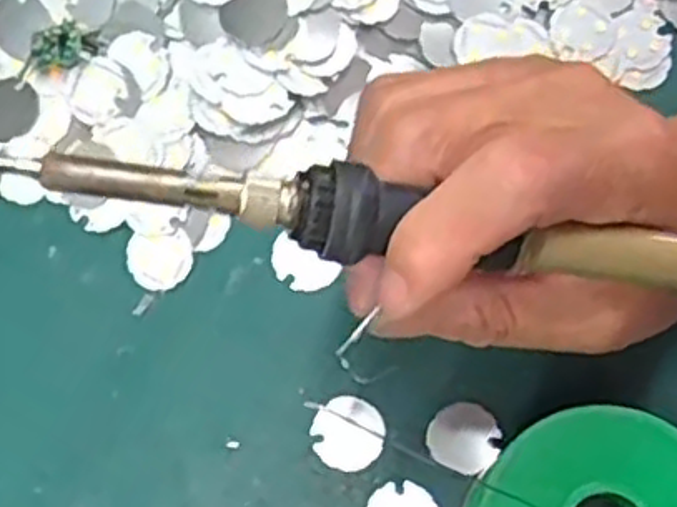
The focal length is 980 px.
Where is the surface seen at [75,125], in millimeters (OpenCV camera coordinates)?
(-99, -48, 370)

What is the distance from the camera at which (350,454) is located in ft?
1.302

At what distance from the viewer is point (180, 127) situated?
1.188ft

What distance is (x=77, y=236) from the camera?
0.362m

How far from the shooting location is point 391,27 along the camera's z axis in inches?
14.66

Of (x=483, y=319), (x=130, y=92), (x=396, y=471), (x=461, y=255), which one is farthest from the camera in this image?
(x=130, y=92)

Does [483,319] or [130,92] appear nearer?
[483,319]

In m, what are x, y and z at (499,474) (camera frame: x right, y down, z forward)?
(0.045, 0.062, 0.269)

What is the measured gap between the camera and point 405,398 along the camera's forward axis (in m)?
0.342

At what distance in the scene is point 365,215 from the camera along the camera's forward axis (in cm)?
21.4

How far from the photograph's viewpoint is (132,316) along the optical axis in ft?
1.163

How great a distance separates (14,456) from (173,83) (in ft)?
0.482

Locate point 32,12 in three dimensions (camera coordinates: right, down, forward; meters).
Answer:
(-0.116, -0.091, 0.375)

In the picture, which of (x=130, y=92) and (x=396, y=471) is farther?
(x=130, y=92)

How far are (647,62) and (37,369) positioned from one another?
0.257 meters

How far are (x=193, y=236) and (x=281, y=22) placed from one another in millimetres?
84

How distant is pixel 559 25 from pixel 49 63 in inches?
7.63

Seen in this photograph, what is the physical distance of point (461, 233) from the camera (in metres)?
0.205

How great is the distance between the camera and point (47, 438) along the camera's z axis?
342mm

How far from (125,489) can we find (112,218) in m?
0.099

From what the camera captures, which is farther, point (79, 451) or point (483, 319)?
point (79, 451)

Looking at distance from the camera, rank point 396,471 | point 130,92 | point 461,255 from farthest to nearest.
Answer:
point 130,92, point 396,471, point 461,255

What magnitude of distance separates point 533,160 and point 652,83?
0.199 m
